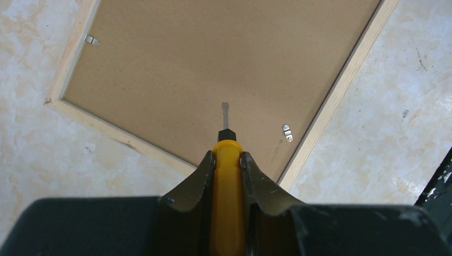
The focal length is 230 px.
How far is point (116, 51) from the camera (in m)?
0.297
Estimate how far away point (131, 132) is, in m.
0.311
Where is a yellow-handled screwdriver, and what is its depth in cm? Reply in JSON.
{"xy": [228, 221], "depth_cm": 9.2}
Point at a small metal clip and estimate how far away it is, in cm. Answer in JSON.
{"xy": [286, 129], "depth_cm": 30.0}
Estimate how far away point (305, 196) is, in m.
0.323
